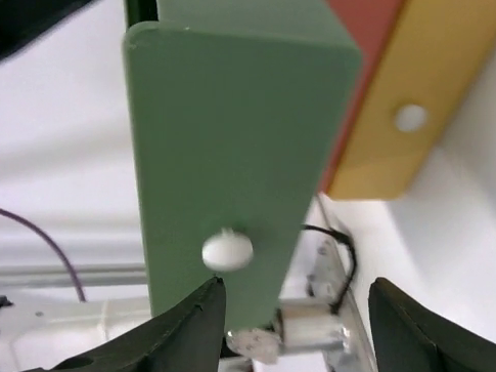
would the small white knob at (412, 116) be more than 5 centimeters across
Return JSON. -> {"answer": false}
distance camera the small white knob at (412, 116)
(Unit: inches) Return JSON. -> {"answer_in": 11.0}
